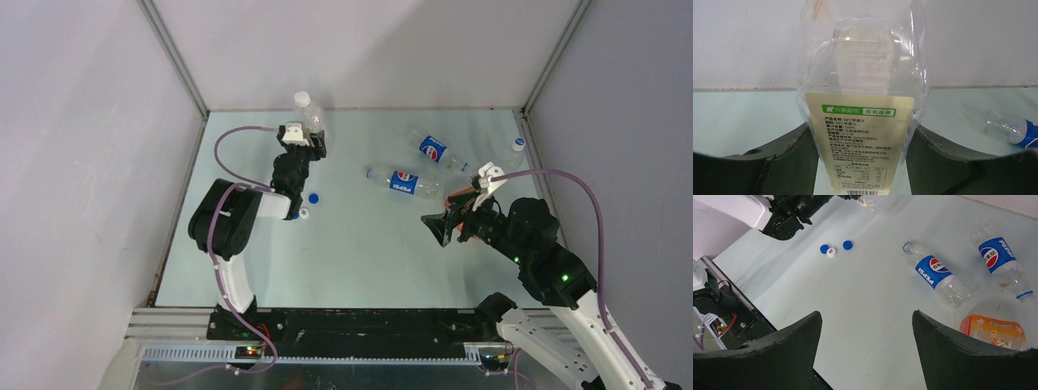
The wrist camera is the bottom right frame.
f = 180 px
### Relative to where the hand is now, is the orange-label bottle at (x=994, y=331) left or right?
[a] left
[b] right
[b] right

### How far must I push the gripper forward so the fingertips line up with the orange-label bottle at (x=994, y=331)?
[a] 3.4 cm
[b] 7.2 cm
[b] 7.2 cm

